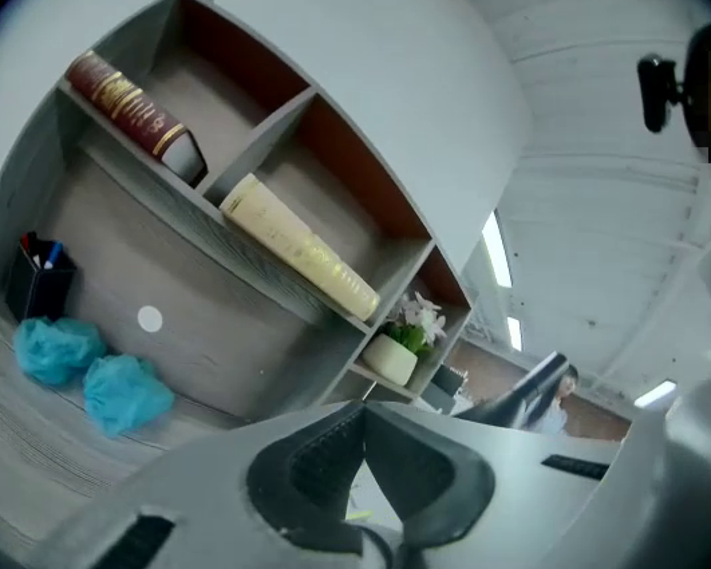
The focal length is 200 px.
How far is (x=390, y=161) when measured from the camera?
0.45 meters

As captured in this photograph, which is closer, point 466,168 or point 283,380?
point 283,380

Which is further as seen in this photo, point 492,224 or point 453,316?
point 492,224

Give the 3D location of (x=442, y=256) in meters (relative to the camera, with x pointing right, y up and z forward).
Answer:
(0.174, 0.059, 0.386)

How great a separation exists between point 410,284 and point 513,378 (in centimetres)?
448.4

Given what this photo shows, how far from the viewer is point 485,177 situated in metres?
0.66

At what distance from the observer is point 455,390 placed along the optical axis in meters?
1.93

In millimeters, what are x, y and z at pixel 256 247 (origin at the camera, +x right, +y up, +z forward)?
(-111, 43, 216)

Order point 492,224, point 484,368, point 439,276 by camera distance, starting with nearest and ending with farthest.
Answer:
point 439,276 → point 492,224 → point 484,368

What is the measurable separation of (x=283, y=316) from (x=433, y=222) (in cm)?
46.9

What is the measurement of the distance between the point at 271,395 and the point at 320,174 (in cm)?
47.8

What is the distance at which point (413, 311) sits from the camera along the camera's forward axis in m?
0.43

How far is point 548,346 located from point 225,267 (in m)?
4.55

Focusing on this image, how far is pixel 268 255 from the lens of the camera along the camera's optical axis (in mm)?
222

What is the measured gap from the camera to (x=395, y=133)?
0.44 m

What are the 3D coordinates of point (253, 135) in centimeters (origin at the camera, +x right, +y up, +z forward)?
(-11.8, 17.4, 19.6)

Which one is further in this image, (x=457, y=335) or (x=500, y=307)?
(x=500, y=307)

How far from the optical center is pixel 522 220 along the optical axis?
161.8cm

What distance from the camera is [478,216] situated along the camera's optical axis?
67.4 cm

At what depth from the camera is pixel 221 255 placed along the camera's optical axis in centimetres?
30.2

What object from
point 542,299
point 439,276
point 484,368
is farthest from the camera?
point 484,368

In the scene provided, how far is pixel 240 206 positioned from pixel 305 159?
0.24 metres

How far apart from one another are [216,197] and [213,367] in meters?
0.31
